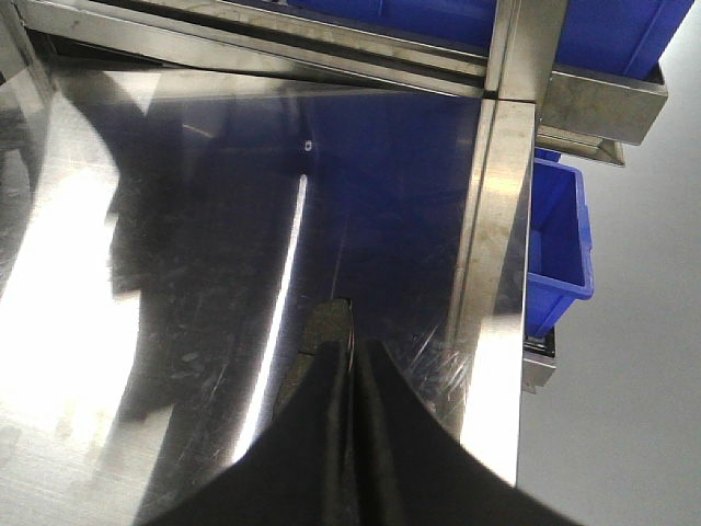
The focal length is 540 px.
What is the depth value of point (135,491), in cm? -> 30.3
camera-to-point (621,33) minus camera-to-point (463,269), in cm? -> 18.7
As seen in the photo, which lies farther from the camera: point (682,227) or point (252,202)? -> point (682,227)
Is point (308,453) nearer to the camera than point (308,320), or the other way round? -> point (308,453)
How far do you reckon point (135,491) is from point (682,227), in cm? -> 157.1
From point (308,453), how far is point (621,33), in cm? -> 66.2
